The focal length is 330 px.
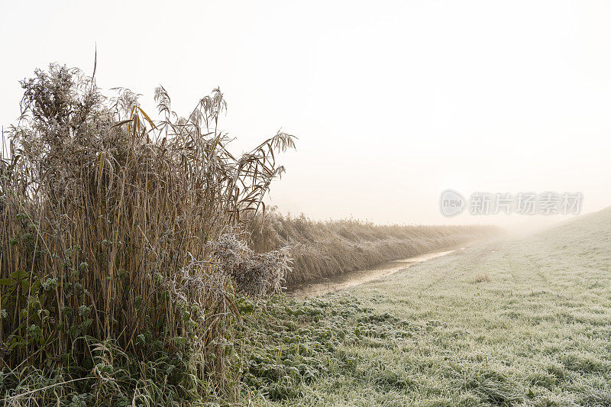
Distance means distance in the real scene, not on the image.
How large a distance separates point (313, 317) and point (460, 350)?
236 cm

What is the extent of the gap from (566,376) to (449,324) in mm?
1904

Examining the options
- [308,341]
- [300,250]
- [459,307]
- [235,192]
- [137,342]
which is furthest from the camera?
[300,250]

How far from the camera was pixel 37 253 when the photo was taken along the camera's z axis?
264cm

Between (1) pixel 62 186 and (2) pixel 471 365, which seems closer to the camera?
(1) pixel 62 186

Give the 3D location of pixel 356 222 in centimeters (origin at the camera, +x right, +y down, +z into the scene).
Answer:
(279, 105, 1836)

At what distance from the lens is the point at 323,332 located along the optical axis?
4.88 m

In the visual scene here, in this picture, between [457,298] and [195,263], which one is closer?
[195,263]

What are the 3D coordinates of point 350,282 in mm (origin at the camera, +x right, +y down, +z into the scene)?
(1420, 2501, 10641)

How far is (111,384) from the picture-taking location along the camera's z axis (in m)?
2.35

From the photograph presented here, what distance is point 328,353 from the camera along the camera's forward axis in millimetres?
4273

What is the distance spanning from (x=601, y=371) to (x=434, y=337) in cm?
185

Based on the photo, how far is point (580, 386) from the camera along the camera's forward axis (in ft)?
11.4

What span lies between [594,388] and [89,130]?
211 inches

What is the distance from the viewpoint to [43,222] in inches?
107

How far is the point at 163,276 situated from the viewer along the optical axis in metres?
2.69

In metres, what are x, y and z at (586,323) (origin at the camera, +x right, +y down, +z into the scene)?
(4.60, 1.96, 5.48)

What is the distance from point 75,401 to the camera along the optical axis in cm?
222

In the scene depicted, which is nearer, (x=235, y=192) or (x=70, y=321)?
(x=70, y=321)

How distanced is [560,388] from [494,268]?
9014 millimetres

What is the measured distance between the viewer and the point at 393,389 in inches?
136

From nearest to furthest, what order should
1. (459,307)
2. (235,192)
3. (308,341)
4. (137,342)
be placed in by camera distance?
(137,342) < (235,192) < (308,341) < (459,307)

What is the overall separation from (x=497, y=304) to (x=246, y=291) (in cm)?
597
